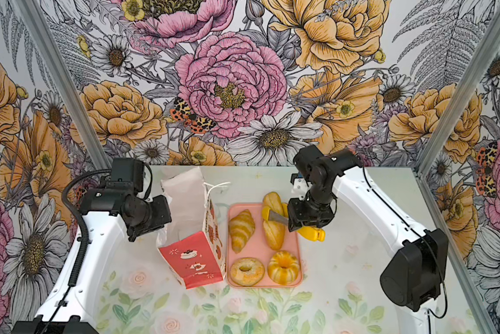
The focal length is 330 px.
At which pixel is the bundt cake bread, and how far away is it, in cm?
(283, 267), 94.2 cm
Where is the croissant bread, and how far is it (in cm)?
(241, 226), 102.9 cm
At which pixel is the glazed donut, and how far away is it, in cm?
(244, 271), 93.7 cm
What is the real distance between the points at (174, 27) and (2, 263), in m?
0.715
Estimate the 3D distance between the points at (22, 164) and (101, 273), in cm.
51.7
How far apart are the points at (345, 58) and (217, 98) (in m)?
0.400
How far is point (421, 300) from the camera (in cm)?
59.0
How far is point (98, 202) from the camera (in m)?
0.547
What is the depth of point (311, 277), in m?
0.958
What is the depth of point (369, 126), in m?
1.144
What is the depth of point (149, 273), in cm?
97.0
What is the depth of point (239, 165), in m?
1.270
